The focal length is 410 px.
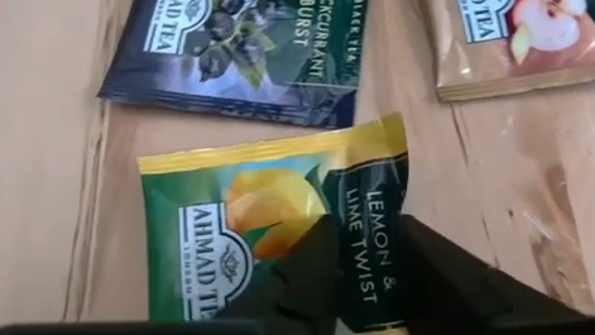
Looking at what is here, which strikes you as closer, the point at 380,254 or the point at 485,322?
the point at 485,322

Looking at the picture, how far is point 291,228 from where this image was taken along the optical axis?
0.102 meters

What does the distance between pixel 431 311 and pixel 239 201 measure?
0.052m

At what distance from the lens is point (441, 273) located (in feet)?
0.236

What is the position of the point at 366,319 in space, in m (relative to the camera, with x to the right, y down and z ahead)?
(0.016, 0.035, 0.094)

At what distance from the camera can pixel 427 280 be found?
7.7cm

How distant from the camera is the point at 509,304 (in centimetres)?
5.9

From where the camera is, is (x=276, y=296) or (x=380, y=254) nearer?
(x=276, y=296)

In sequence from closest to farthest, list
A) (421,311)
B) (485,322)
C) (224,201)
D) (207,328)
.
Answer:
(207,328) < (485,322) < (421,311) < (224,201)

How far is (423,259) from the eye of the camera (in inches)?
3.11

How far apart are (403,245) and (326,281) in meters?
0.026

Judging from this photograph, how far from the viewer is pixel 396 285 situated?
9.5 cm

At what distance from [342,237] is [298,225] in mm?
11

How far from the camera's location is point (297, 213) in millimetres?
102

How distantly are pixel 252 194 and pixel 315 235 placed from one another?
0.072ft

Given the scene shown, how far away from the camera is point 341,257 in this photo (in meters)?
0.098

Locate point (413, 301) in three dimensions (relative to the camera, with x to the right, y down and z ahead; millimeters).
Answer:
(25, 29, 86)
